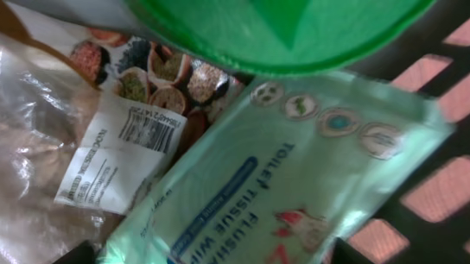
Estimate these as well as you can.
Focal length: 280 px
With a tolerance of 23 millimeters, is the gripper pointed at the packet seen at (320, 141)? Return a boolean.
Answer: false
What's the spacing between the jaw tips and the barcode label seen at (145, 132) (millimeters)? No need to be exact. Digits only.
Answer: 50
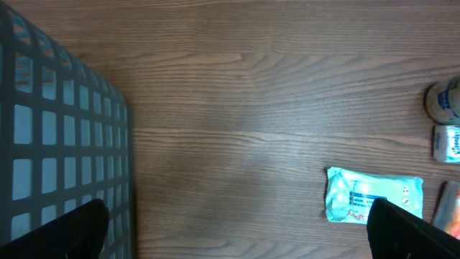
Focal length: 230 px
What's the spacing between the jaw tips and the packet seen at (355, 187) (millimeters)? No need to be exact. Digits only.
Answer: 281
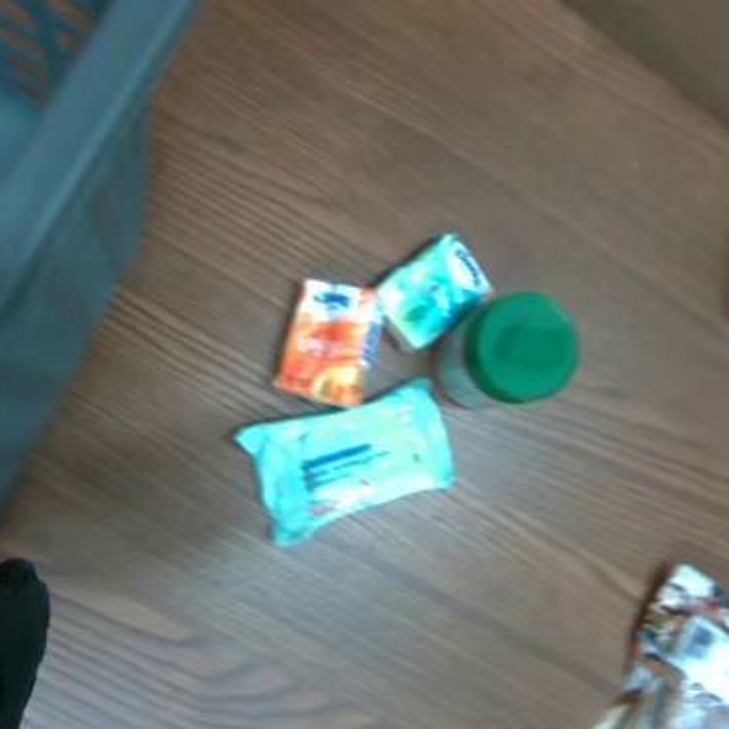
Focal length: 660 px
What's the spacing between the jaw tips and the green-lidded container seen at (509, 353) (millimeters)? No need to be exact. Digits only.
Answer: 298
